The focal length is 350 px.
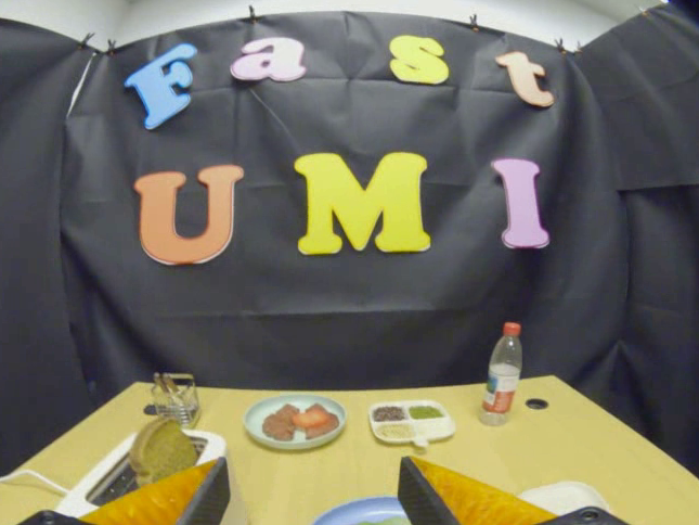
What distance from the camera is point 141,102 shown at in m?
0.871

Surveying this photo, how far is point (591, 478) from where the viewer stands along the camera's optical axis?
34.9cm

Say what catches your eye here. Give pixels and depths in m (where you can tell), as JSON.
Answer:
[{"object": "clear bottle", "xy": [502, 374]}, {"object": "white toaster", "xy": [114, 475], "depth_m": 0.203}, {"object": "metal rack", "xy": [175, 397], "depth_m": 0.543}, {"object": "white tray", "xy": [565, 497], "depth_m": 0.315}, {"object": "wooden table", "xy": [596, 452], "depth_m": 0.417}, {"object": "small divided dish", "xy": [413, 421], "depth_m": 0.604}]

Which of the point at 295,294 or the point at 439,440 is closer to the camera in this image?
the point at 439,440

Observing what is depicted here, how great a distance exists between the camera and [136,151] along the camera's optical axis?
0.868 metres

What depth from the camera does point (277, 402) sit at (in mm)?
682

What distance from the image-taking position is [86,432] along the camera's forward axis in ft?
1.489

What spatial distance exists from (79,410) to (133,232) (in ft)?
2.088

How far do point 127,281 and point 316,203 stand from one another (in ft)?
1.919

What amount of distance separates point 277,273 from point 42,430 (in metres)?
0.850

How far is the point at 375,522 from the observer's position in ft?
1.027

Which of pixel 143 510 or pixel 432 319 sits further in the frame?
pixel 432 319

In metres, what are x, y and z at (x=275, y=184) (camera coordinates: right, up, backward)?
(-0.196, 0.247, -0.920)

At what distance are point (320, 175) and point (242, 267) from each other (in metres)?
0.354

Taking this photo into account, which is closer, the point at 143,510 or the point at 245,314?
the point at 143,510

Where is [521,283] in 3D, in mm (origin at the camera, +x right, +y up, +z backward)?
(515, -56, -953)

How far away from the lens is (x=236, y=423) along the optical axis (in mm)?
598

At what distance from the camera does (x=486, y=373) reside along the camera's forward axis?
3.116 ft
